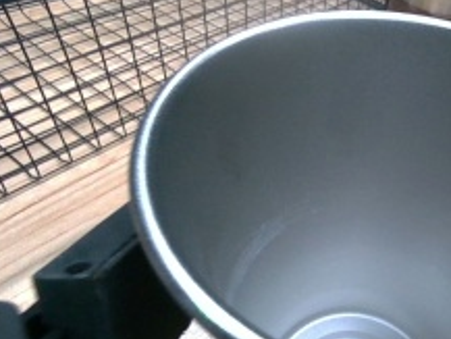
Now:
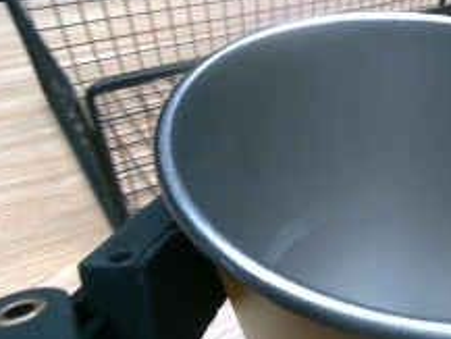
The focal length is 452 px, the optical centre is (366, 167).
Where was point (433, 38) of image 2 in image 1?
moved
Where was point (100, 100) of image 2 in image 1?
out of view
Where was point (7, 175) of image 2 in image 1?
out of view
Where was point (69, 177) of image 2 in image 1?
out of view
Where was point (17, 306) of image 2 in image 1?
on the gripper
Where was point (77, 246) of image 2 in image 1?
out of view
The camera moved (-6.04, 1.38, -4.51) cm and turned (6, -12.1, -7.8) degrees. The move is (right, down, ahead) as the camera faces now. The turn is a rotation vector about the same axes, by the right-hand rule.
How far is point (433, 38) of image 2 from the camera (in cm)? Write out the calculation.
Same point in image 1: it moved, so can't triangulate
Estimated depth ≈ 10.2 cm
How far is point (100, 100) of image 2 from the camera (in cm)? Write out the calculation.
Same point in image 1: out of view, so can't triangulate
Estimated depth ≈ 28.9 cm
